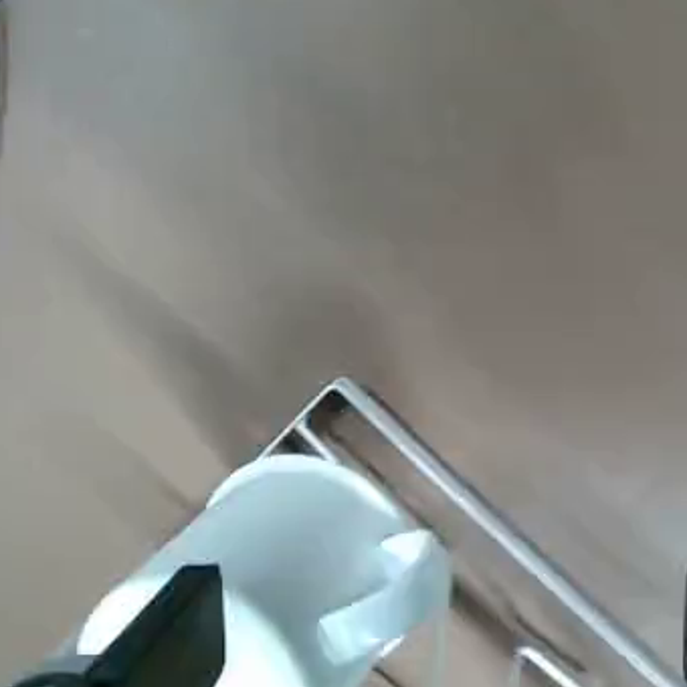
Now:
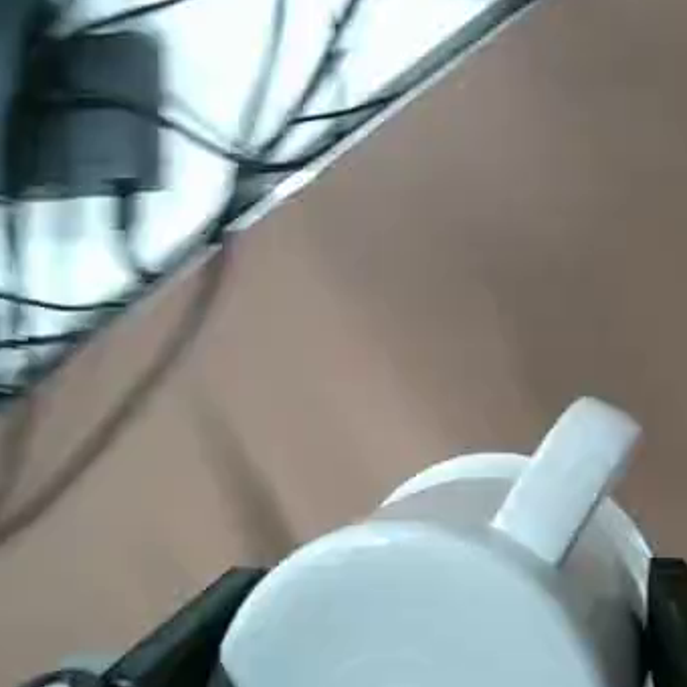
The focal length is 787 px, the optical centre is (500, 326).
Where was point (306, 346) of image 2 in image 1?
[145, 120]
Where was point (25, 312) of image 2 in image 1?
out of view
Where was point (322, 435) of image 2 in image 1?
[203, 222]
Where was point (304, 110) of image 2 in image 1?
out of view
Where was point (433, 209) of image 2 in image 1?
out of view
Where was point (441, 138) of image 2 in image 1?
out of view
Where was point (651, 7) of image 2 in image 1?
out of view
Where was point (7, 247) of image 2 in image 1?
out of view
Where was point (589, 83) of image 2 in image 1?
out of view
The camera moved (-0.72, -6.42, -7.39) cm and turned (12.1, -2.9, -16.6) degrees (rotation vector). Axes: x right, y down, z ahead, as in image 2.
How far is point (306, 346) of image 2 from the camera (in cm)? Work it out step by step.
In image 1: (145, 120)
Lens distortion: small
Without the rotation = (145, 120) rotated by (-12.1, 2.9, 16.6) degrees = (251, 210)
Disparity in y = 210 - 346 = -136 px
Pixels from centre = 210 - 326 = -116 px
Depth = (focal length × move down - pixels from centre × move ahead) / disparity = (787 × (-6.42) - (-116) × (-7.39)) / (-136) = (-5052.54 - 857.24) / (-136) = -5909.78 / (-136) = 43.5 cm
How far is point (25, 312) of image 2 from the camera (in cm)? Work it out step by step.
In image 1: out of view, so can't triangulate
Depth by eye ≈ 45.2 cm
